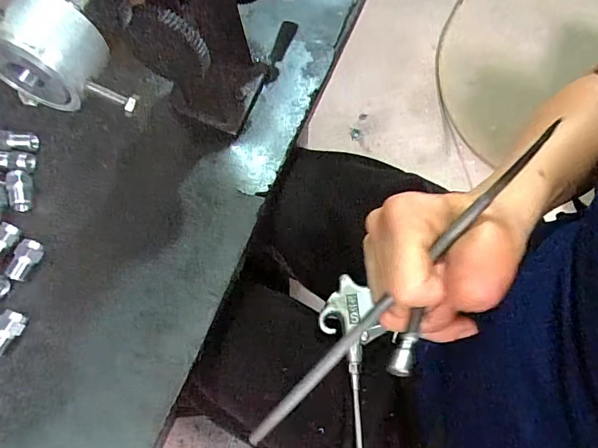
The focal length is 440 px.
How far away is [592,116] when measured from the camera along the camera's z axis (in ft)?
1.014

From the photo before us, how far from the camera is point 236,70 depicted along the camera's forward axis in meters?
0.385

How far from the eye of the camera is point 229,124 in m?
0.378

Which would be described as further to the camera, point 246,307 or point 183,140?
point 246,307

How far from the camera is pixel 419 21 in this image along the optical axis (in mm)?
1302

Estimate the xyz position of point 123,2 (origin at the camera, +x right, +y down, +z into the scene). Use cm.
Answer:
(-9.8, -12.4, 24.7)

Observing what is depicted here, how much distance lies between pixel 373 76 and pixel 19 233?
1.017 metres

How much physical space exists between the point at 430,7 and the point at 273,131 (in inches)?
45.86

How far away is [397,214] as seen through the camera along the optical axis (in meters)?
0.211

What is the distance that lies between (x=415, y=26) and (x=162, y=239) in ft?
3.992

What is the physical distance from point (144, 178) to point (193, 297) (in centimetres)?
10.9

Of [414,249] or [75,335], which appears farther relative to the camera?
[75,335]

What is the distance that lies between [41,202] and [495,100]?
3.622 ft

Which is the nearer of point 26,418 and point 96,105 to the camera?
point 26,418

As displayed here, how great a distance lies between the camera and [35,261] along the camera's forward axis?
31.7 centimetres

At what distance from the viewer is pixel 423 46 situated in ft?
4.316

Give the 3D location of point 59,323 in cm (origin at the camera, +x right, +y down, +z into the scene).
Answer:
(-16.8, 6.9, 31.2)

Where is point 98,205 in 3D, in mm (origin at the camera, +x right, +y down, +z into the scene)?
(-160, -15, 355)

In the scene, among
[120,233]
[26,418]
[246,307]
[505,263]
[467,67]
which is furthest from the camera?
[467,67]

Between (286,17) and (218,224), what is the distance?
22.9 centimetres

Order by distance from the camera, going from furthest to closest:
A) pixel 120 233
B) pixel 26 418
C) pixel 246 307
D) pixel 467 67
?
pixel 467 67 → pixel 246 307 → pixel 120 233 → pixel 26 418

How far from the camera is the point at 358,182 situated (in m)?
0.437

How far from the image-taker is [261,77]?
1.312 ft
